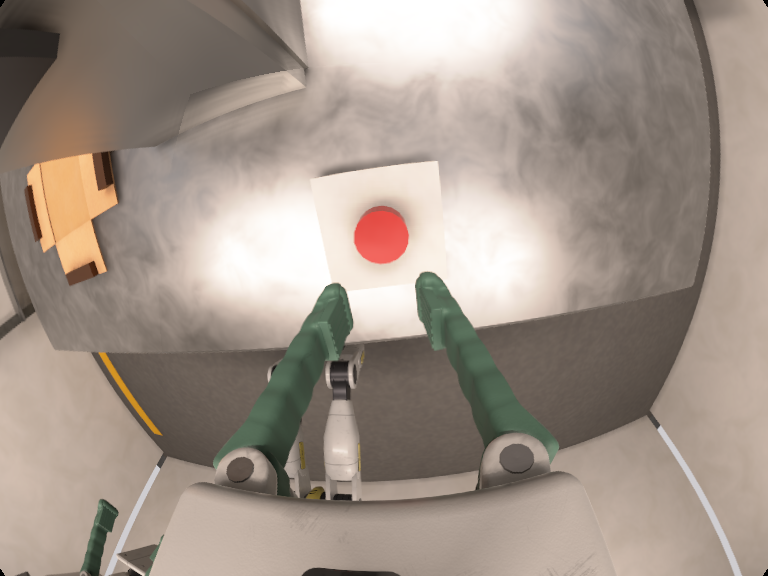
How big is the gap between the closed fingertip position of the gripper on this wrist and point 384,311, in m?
0.163

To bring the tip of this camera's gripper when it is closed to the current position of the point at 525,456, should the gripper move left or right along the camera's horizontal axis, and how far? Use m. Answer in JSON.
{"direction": "right", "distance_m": 0.036}

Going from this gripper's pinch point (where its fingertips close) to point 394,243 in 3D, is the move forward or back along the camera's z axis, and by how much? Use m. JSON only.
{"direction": "forward", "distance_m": 0.070}

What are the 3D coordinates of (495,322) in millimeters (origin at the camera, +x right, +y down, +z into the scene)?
(142, 44, 344)

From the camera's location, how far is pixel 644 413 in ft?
6.214

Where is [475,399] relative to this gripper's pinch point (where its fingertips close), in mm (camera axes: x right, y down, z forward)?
(33, 30, -84)

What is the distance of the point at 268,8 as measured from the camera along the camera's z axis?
0.119 metres

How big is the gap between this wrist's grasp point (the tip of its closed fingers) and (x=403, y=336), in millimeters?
186

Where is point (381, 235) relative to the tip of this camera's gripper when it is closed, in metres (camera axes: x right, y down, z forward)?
(-0.002, -0.054, 0.067)

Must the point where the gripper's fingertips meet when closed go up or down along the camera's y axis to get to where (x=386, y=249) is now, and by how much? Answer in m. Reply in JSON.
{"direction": "up", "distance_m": 0.043}

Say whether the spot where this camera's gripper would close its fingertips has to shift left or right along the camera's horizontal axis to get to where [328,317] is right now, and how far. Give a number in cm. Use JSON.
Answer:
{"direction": "left", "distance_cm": 2.8}

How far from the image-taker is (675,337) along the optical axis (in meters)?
1.480

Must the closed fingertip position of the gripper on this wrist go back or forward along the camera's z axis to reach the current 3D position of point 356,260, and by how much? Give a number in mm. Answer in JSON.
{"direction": "forward", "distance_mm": 109}

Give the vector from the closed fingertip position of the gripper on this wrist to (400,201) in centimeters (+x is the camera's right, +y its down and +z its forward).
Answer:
(1.6, -9.0, 8.3)

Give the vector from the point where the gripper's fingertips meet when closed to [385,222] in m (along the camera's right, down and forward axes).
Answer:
(0.002, -0.064, 0.062)

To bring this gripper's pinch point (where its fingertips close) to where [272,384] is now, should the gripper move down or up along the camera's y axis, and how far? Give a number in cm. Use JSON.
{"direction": "down", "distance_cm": 2.9}

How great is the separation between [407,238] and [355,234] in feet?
0.148

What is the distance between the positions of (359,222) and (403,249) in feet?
0.147

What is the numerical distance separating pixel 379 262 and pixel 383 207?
0.050m

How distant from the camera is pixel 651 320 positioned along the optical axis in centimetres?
140.2
